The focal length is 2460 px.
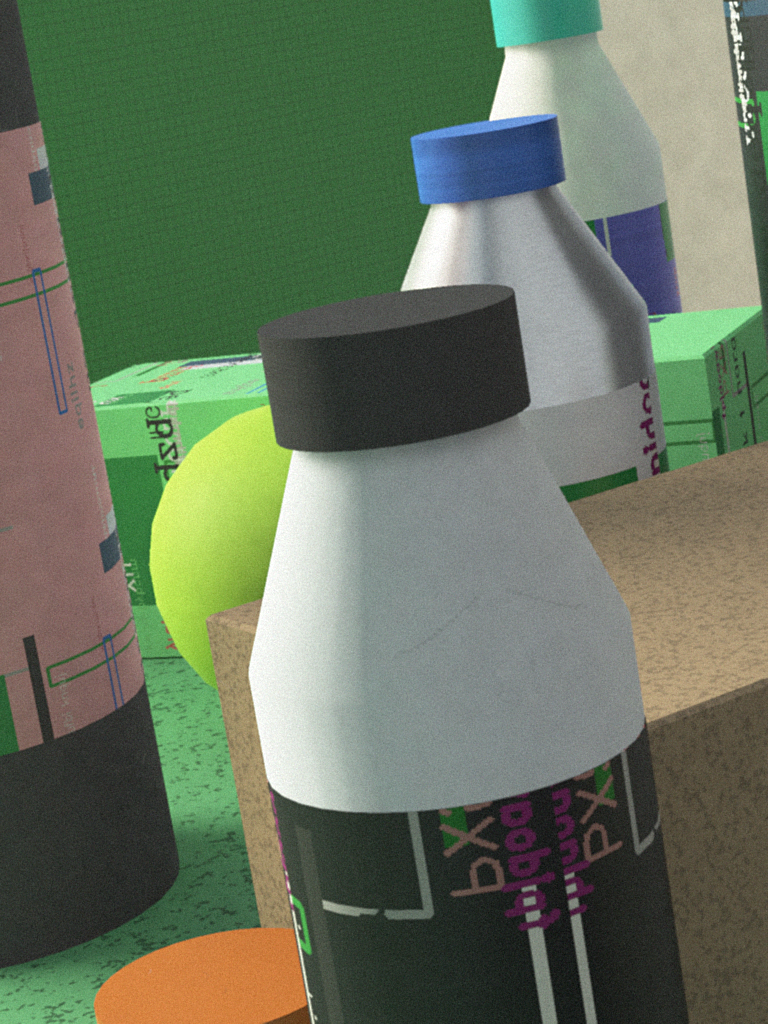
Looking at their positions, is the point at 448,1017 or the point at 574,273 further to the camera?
the point at 574,273

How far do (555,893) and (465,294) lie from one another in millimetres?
69

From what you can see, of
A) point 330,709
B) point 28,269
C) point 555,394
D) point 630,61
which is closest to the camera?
point 330,709

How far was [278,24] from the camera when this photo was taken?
137.09 inches

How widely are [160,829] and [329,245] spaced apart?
10.233 feet

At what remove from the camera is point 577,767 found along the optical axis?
276 millimetres

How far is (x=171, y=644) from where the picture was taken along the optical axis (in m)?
0.648

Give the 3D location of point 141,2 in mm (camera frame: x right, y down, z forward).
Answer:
(-328, -690, 3330)

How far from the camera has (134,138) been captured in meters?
3.337

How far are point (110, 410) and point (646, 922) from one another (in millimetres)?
373

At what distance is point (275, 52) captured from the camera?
348.2 cm

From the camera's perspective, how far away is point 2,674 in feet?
1.469

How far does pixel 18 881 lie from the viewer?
45.4 cm

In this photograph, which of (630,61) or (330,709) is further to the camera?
(630,61)

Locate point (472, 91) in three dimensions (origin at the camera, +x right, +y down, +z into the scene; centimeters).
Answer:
(13.4, -63.7, 372.8)

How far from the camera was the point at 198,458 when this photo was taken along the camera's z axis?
559 mm

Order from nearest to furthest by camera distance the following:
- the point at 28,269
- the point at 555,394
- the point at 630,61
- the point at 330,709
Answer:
1. the point at 330,709
2. the point at 28,269
3. the point at 555,394
4. the point at 630,61

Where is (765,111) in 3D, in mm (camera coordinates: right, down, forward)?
(75, -79, 486)

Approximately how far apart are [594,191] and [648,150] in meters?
0.022

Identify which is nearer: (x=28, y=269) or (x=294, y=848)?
(x=294, y=848)

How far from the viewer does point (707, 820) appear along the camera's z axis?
0.326 m

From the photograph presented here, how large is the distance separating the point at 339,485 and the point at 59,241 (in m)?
0.201

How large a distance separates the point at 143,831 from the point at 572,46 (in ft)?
0.964
